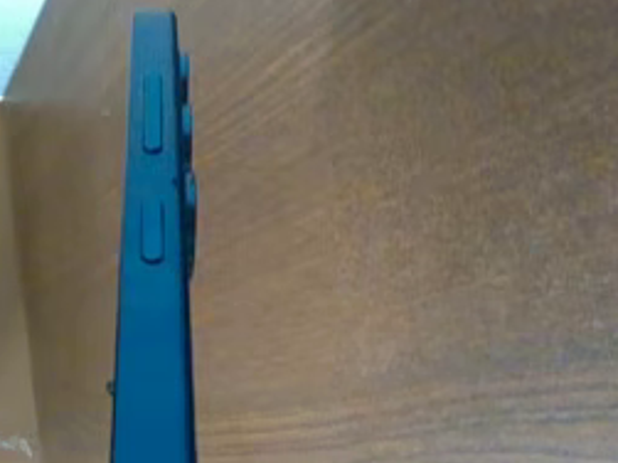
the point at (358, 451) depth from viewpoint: 33.5 cm
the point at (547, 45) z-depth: 24.6 cm
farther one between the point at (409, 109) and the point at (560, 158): The point at (409, 109)
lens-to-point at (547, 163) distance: 24.7 cm
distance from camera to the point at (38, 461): 87.7 cm
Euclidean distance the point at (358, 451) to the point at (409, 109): 14.0 cm
